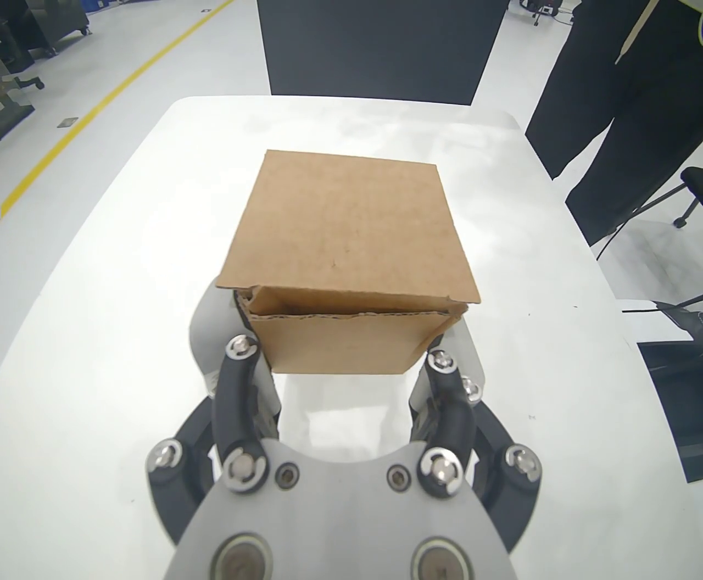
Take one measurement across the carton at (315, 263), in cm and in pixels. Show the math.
Real size: about 8.0 cm
Edges: (226, 257), (472, 275)
Size in the image = sqrt((472 - 226)^2 + (275 - 257)^2) = 247 px
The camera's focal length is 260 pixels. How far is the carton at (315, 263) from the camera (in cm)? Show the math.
Depth = focal length * real size / size in the image = 260 * 8.0 / 247 = 8.4 cm
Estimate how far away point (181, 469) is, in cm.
6.7
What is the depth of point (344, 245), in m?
0.088
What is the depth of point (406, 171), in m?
0.115
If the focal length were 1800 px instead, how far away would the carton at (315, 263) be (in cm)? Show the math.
Depth = focal length * real size / size in the image = 1800 * 8.0 / 247 = 58.3 cm
